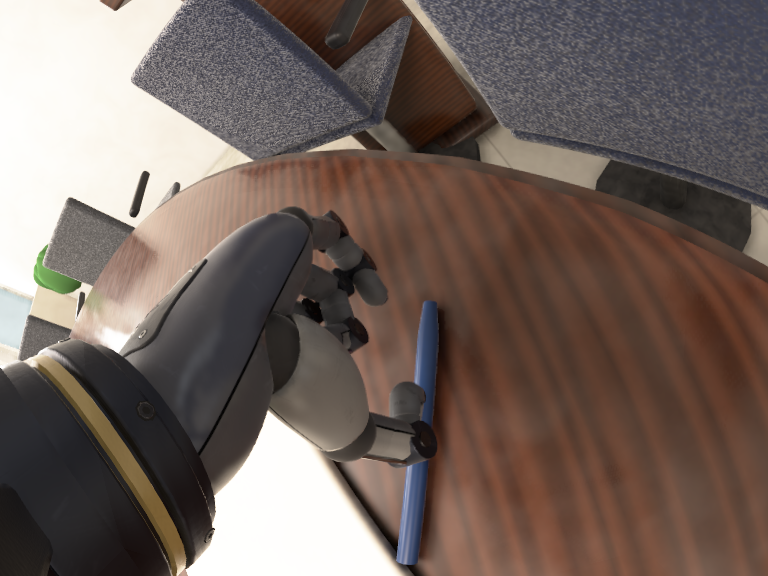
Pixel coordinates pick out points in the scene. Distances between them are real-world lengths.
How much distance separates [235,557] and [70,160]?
3315mm

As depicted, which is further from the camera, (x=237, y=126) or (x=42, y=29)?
(x=42, y=29)

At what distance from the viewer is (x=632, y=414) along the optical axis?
0.143 meters

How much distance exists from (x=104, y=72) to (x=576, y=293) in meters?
2.985

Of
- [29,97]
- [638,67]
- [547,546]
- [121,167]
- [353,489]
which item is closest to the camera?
[547,546]

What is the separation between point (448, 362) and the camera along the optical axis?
21.1 centimetres

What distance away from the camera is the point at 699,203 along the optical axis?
0.679 metres

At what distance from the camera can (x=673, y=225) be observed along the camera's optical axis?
162mm

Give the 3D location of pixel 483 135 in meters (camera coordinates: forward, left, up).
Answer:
(1.222, -0.341, 0.523)

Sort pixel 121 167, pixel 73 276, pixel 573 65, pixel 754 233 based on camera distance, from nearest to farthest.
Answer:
pixel 573 65, pixel 754 233, pixel 73 276, pixel 121 167

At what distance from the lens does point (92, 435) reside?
4.8 cm

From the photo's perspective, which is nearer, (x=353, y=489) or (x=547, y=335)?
(x=547, y=335)

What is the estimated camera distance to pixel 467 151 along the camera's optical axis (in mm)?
1194

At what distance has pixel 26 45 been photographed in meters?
1.392

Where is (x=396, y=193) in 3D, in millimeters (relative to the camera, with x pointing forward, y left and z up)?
(282, -9, 71)

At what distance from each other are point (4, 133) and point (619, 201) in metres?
3.623

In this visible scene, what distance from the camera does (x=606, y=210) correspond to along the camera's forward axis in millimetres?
185

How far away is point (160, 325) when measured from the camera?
3.19 inches

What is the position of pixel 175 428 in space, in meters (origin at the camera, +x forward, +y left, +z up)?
(0.063, 0.040, -0.027)

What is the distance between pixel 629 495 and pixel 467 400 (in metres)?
0.098

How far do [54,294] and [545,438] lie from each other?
4.729 metres

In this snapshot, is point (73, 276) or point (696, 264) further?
point (73, 276)

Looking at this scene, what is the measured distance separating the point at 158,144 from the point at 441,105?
2.361 m
